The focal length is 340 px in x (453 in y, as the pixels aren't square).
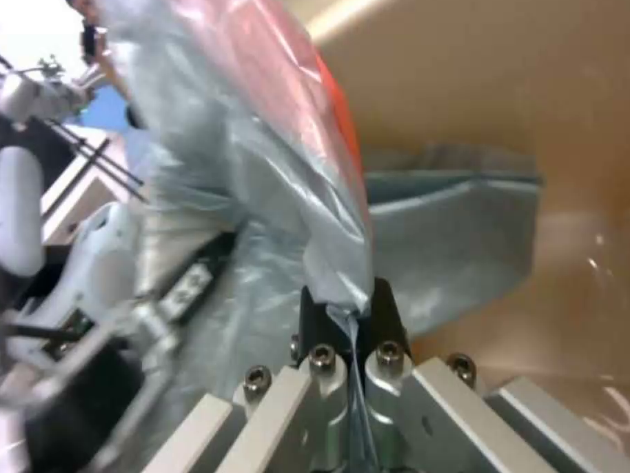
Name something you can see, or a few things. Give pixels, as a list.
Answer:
- bag [261, 169]

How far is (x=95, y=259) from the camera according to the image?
1.159 m

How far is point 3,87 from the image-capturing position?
3.410ft

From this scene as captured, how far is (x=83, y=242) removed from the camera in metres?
1.213

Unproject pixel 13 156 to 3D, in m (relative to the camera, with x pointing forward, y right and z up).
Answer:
(1.160, -1.049, 0.208)

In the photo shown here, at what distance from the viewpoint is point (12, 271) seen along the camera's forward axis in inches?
38.47

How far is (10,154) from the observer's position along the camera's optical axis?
45.68 inches

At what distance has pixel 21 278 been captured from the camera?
1019 mm

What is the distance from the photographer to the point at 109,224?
1.277 metres

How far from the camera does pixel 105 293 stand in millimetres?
1160

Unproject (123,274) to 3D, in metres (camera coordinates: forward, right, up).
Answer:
(1.232, -0.706, -0.104)
